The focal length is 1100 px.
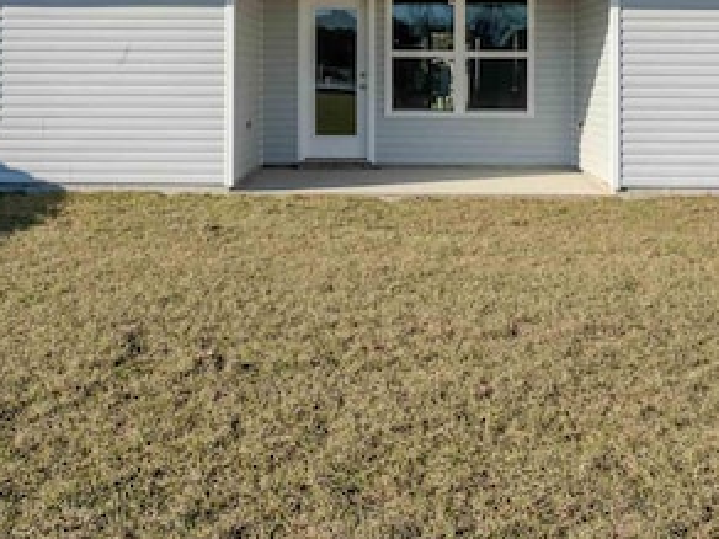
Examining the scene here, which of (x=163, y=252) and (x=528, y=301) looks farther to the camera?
(x=163, y=252)

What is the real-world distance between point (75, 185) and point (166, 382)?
6.75 m

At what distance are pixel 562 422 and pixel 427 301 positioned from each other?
6.91ft

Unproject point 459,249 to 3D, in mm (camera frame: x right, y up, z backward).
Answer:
(740, 150, -8140)

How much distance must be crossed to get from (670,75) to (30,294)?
7050mm

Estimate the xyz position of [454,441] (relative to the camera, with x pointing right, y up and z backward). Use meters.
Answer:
(0.36, -0.65, -4.23)

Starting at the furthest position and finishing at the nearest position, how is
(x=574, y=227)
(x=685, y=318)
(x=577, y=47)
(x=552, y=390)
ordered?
(x=577, y=47), (x=574, y=227), (x=685, y=318), (x=552, y=390)

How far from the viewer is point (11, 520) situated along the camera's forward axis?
140 inches

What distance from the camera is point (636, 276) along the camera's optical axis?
282 inches

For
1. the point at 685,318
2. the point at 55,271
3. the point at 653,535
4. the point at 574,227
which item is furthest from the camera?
the point at 574,227

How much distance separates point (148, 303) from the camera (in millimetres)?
6372

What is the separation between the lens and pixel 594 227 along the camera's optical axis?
9.18m

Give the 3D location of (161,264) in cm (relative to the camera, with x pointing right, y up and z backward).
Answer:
(-136, 4, -756)

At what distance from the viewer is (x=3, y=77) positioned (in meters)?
11.1

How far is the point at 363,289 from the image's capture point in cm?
677

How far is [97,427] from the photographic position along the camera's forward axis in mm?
4397

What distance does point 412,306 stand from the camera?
20.8ft

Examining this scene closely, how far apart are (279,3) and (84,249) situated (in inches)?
261

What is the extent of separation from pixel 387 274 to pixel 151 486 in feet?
11.7

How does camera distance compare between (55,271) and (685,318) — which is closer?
(685,318)

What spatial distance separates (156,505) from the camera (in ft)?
12.0

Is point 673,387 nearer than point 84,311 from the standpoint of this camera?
Yes

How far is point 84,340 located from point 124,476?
180cm
